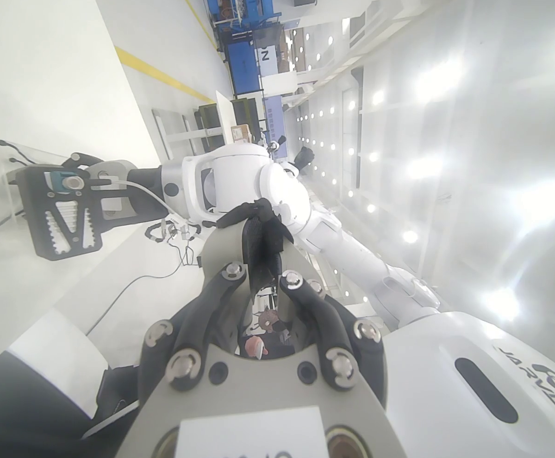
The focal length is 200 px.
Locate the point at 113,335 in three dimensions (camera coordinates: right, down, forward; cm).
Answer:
(-86.7, 56.1, 105.7)

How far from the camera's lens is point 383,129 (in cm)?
494.3

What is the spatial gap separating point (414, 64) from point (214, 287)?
577.5cm

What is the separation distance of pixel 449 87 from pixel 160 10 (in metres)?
4.45

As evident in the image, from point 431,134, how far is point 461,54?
1.19m

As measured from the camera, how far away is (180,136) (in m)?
1.97

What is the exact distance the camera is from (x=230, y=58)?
4.87 meters

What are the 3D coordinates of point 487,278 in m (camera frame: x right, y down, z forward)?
(3.518, 0.824, 3.668)

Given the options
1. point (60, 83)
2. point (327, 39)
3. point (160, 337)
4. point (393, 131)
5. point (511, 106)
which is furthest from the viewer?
point (327, 39)

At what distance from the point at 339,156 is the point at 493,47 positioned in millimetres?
3707

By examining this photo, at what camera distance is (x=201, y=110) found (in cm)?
267.4

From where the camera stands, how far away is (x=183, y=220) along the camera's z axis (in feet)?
0.83

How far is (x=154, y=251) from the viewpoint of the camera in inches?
58.59

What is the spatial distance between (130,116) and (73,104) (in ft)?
0.49

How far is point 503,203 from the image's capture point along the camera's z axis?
3308 mm

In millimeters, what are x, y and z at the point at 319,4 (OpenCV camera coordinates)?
(877, -4817, 4400)

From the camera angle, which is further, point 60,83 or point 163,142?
point 163,142

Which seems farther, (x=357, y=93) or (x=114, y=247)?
(x=357, y=93)

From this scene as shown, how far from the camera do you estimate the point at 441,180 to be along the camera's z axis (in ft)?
13.25

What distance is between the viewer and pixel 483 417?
25.8cm

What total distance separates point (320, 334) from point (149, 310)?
1636mm

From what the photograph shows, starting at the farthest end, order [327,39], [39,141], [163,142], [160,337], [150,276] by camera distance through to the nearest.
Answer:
[327,39] > [163,142] > [150,276] > [39,141] > [160,337]

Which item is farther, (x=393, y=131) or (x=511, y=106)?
(x=393, y=131)
